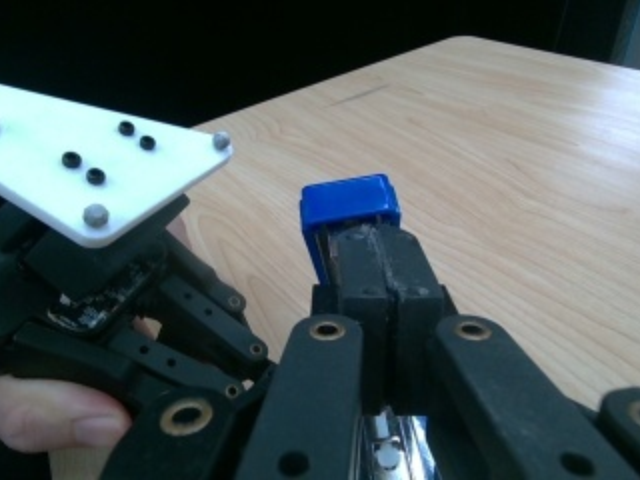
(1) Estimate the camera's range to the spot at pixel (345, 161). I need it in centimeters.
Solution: 38.0 cm
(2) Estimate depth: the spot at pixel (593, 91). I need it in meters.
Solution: 0.424 m
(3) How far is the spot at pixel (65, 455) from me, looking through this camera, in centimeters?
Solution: 20.4 cm
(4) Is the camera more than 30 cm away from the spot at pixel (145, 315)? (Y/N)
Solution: N
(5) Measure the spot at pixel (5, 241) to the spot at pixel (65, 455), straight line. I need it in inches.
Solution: 5.2 in
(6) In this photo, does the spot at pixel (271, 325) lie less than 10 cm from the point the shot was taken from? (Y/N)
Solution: N
